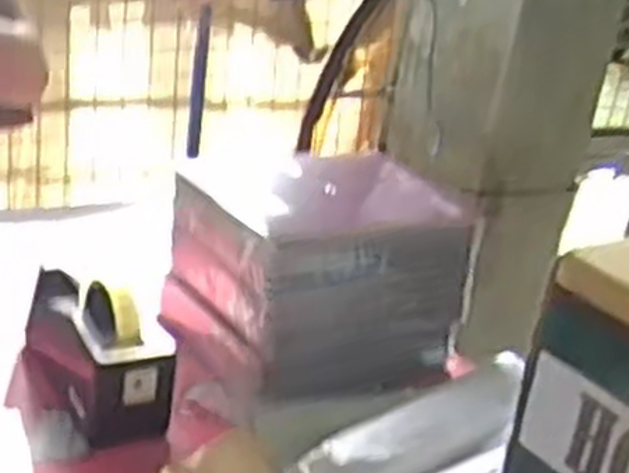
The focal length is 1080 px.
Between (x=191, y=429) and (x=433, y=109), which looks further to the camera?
(x=433, y=109)

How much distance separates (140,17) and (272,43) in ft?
1.06

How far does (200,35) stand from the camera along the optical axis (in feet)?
6.89

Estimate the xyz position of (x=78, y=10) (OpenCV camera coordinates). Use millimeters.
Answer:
(-451, -433, 2027)

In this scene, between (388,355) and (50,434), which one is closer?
(50,434)

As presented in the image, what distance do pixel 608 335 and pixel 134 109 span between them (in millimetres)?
1506

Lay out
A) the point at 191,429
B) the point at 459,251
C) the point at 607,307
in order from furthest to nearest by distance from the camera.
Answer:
the point at 459,251 > the point at 191,429 > the point at 607,307

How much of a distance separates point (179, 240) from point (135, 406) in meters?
0.24

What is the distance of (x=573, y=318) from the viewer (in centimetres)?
75.2

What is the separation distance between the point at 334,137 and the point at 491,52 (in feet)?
1.83

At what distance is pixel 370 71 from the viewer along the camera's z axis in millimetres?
2510

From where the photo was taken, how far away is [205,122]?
90.05 inches

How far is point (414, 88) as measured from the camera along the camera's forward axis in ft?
7.82

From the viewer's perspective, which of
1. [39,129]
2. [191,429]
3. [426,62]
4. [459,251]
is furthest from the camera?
[426,62]

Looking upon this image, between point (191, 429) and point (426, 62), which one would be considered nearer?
point (191, 429)

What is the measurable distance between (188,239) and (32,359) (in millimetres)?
205

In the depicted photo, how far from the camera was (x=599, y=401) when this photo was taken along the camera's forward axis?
726 mm

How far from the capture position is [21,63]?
1251 mm

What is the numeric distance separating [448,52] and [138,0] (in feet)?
2.16

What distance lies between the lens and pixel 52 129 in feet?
6.75

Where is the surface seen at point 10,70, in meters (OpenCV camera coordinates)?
(-0.360, -0.197, 1.250)

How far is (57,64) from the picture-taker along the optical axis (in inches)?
81.13

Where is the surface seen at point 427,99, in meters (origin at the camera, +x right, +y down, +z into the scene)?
(0.243, -0.296, 2.352)
